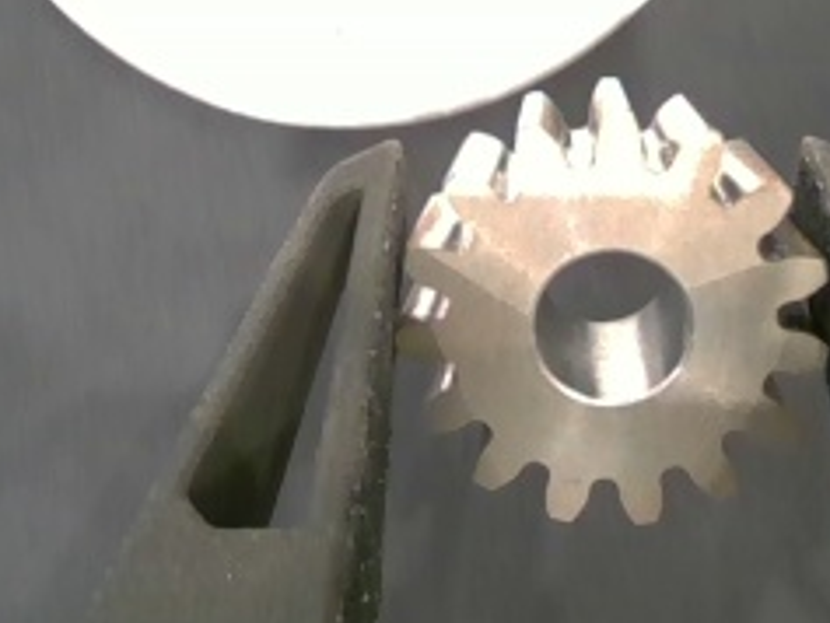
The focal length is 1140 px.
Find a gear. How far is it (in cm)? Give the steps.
Location: (534, 320)
Edge pixels: (614, 82), (614, 484)
Span in pixels = 484 - 82 = 402 px
Actual span ≈ 3.9 cm
Distance from the camera = focal length * actual span / span in pixels = 1140 * 3.9 / 402 = 11.1 cm
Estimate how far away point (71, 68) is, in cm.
20.0
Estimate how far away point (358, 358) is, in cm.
8.9
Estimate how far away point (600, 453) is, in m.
0.109
